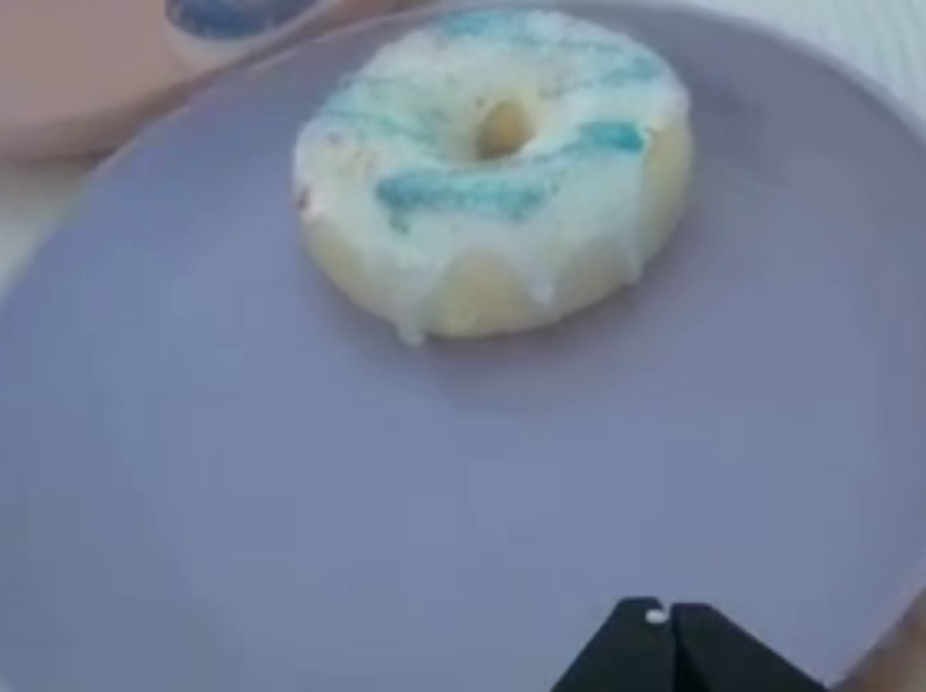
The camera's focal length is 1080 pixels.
Query: Can you tell whether the white donut @ x=512, y=93 is broader than 4 inches? (Y/N)
Result: N
Query: What's the depth of the purple plate in this frame (inches)?
Result: 7.9 inches
